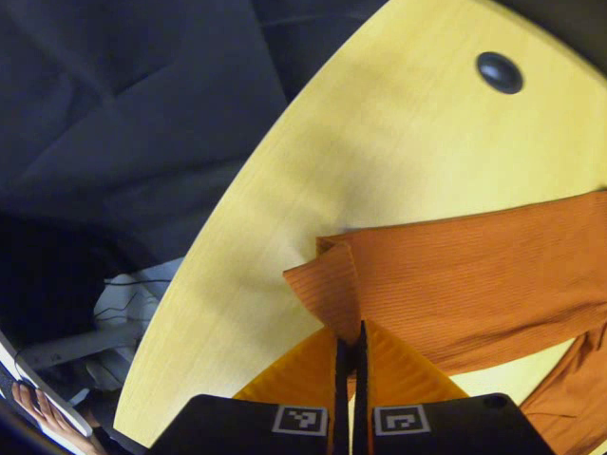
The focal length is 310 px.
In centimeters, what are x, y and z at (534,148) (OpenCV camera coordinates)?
(21.4, -8.2, 21.6)

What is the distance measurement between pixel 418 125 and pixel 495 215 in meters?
0.108

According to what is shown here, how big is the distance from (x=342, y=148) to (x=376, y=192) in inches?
1.88

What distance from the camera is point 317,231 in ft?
0.741

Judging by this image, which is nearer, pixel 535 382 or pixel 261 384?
pixel 261 384

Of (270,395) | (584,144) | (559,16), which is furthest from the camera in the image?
(584,144)

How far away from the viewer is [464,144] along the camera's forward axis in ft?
0.731

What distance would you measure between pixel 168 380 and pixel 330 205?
0.750 feet

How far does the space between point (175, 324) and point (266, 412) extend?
0.606 feet

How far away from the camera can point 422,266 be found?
21.3cm

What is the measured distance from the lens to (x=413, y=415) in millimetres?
64

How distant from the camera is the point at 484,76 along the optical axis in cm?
22.2

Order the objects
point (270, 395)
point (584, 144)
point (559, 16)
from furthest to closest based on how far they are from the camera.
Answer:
point (584, 144) → point (559, 16) → point (270, 395)

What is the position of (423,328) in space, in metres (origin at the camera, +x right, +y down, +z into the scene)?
(0.086, 0.088, 0.204)

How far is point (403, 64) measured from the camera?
22.9 cm

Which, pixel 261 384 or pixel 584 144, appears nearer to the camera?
pixel 261 384

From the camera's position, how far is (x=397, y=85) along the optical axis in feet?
0.752

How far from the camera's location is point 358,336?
13.1 centimetres

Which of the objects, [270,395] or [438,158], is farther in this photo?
[438,158]

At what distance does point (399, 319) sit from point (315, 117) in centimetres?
19.2

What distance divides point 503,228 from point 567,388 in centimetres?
22.7

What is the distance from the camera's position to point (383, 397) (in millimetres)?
82

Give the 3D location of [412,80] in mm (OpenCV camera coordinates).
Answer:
(93, -149, 228)
